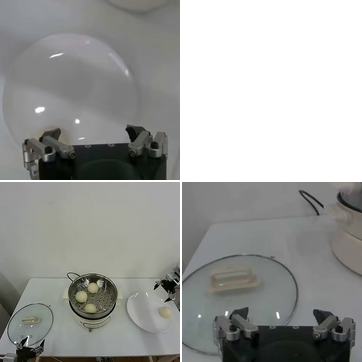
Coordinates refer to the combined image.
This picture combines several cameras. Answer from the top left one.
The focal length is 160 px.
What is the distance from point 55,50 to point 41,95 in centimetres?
11.2

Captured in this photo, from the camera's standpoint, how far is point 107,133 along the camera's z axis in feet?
1.351

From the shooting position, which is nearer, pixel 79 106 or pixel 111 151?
pixel 111 151

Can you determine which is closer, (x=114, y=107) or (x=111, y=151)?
(x=111, y=151)

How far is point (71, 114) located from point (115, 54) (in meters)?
0.185

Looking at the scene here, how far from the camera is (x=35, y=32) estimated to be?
0.381 meters

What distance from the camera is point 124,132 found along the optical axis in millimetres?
421

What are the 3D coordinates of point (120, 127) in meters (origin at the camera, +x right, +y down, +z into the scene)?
(0.078, 0.098, 0.418)

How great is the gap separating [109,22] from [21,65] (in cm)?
24.6

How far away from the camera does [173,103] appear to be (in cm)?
45.7

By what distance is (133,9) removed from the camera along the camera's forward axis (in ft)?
1.401

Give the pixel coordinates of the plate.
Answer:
(70, 83)

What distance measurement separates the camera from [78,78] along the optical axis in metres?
0.397

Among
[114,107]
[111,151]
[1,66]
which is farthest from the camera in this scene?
[114,107]

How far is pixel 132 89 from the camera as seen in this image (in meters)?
0.424

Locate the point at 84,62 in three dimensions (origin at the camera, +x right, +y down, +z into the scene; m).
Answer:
(-0.014, -0.068, 0.397)

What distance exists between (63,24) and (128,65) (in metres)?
0.195

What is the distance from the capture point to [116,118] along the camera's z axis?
0.417 m
